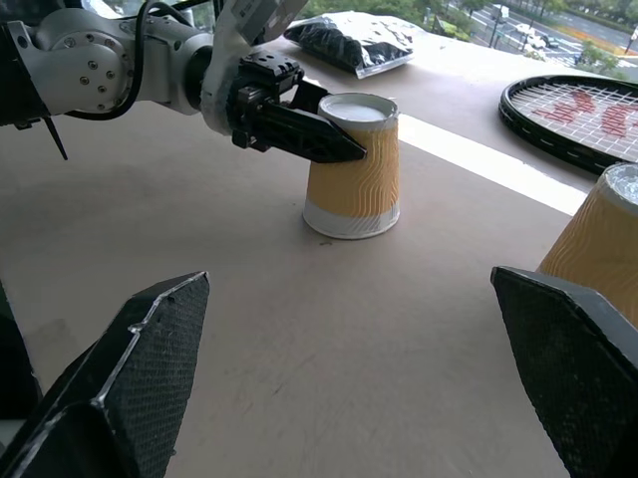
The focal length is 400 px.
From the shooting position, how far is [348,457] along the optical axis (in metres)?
0.172

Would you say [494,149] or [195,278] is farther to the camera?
[494,149]

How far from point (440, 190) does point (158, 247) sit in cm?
22.7

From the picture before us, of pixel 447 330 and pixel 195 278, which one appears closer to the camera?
pixel 195 278

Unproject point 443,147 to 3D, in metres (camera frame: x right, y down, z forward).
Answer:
(0.127, -0.091, 0.384)

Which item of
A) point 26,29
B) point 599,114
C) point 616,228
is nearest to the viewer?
point 616,228

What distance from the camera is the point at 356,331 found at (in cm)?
22.4

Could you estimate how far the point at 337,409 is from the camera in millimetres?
188

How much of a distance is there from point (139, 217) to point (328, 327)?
17.2cm

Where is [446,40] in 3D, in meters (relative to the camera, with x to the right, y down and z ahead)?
(0.228, -0.345, 0.668)

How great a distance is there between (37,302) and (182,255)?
88 millimetres

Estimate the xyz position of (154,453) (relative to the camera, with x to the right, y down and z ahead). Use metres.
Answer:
(-0.028, 0.037, 0.068)

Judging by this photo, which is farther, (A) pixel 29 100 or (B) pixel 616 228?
(A) pixel 29 100

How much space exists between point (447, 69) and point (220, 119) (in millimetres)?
427

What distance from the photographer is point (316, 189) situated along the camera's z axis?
0.273 meters

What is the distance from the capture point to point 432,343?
0.219 m

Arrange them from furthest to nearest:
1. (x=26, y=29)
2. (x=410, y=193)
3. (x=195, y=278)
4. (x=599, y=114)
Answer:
(x=599, y=114), (x=410, y=193), (x=26, y=29), (x=195, y=278)

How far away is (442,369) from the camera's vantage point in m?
0.206

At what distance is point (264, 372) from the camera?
20.2 cm

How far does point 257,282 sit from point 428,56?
0.517 metres

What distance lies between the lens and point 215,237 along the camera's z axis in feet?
0.930

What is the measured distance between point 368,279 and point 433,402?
0.087 meters

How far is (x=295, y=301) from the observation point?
239 mm
